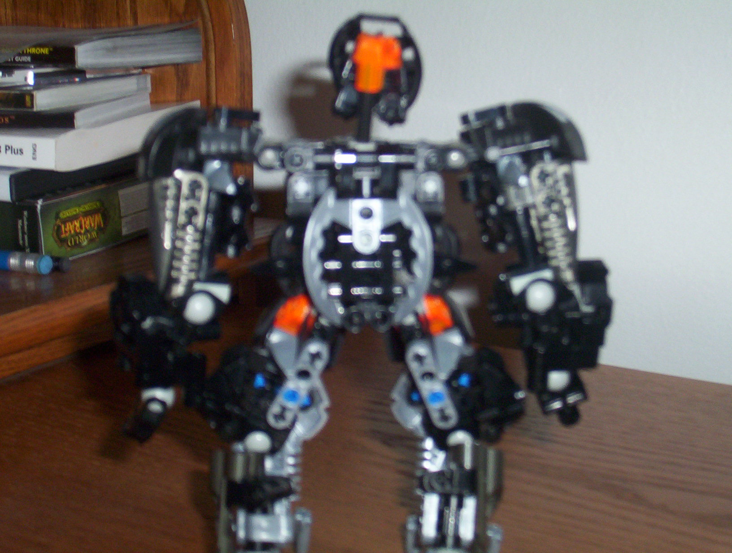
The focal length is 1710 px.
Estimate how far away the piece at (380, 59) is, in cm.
55.5
